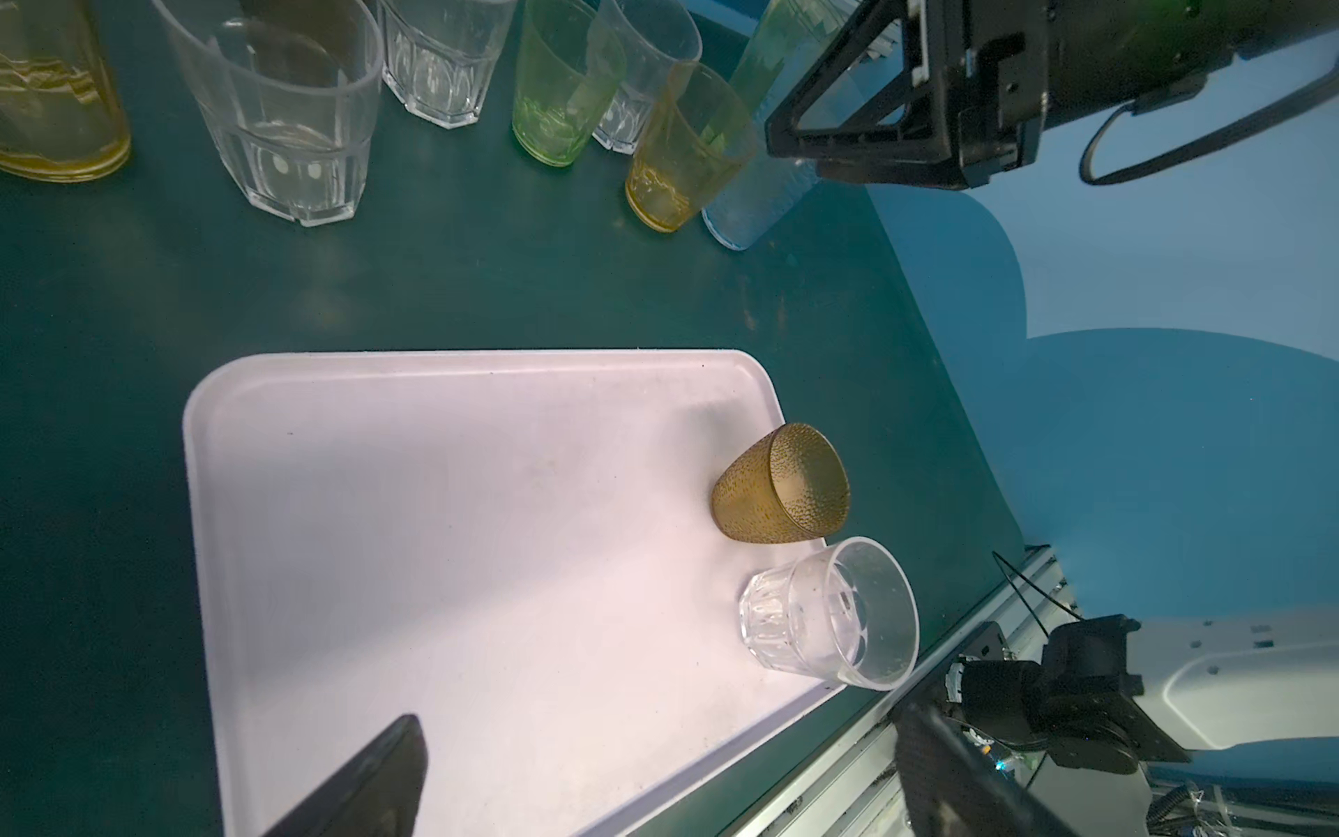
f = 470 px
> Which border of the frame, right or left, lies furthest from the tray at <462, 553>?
right
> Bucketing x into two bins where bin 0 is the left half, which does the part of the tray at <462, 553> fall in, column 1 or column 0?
column 0
